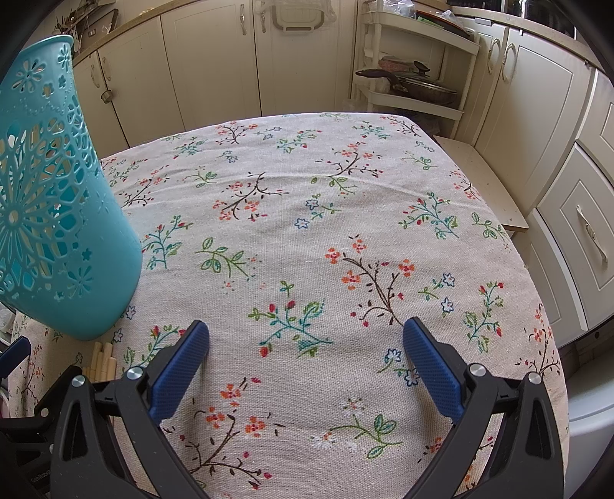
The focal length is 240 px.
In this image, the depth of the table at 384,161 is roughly 19.4 centimetres.
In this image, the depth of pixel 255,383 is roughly 9.9 centimetres.
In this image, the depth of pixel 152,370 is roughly 6.5 centimetres.
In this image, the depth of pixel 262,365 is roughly 10.5 centimetres.
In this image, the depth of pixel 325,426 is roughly 8.8 centimetres.
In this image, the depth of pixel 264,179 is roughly 17.9 centimetres.
